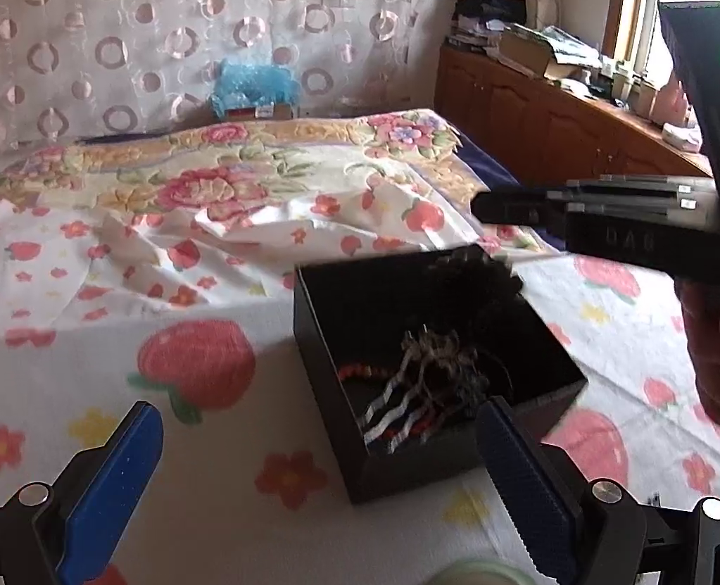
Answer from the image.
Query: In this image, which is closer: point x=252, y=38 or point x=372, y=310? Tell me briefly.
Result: Looking at point x=252, y=38 and point x=372, y=310, the camera sits closer to point x=372, y=310.
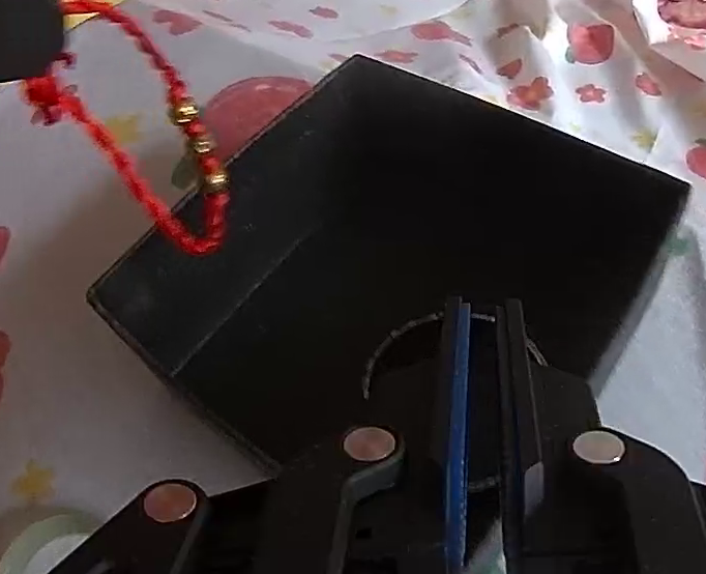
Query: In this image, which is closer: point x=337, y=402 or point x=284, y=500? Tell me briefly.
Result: Looking at point x=337, y=402 and point x=284, y=500, the camera sits closer to point x=284, y=500.
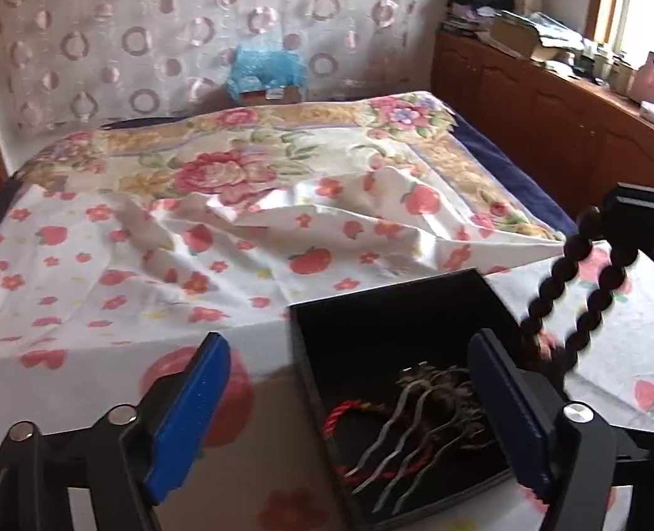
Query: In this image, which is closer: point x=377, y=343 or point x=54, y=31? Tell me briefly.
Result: Looking at point x=377, y=343 and point x=54, y=31, the camera sits closer to point x=377, y=343.
